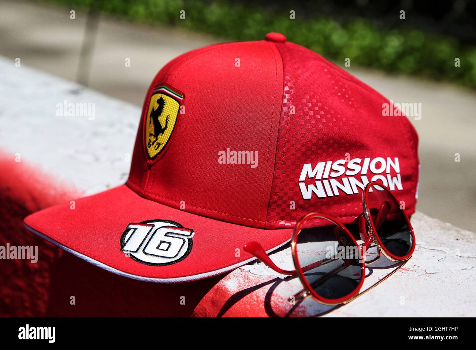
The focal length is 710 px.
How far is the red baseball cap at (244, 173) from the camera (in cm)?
47.0
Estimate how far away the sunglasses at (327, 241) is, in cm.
45.3
